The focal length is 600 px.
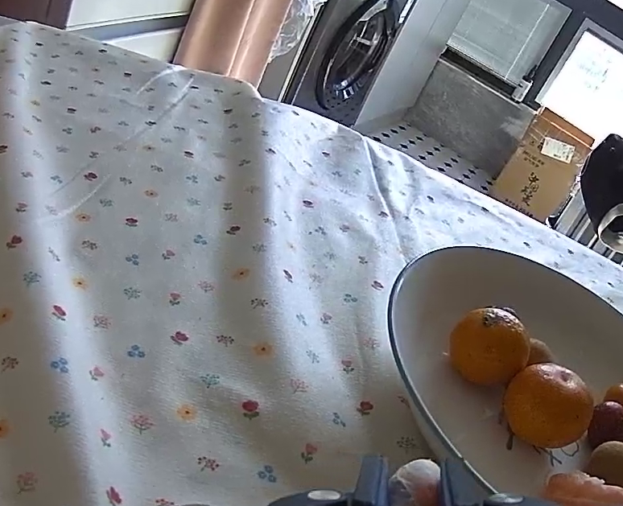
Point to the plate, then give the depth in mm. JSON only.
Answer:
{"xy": [424, 291], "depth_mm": 295}

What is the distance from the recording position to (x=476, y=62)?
2743mm

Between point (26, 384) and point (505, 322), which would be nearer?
point (26, 384)

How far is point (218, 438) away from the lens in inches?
8.60

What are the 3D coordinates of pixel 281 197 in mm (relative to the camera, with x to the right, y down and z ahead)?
(-19, -34, 365)

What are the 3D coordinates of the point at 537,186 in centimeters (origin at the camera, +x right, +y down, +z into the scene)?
(93.1, -29.5, 237.2)

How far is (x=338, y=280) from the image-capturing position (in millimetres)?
327

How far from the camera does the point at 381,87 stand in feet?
7.633

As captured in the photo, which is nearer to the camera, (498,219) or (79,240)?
(79,240)

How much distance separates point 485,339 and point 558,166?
89.50 inches

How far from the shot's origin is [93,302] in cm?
25.0

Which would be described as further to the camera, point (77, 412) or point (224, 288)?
point (224, 288)

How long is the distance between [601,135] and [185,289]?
2.744m

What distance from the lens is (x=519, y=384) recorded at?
260 millimetres

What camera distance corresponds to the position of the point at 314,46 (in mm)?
1667

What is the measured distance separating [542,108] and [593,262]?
84.44 inches

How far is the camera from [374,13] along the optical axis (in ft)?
5.839

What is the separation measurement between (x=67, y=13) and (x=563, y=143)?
6.682 feet
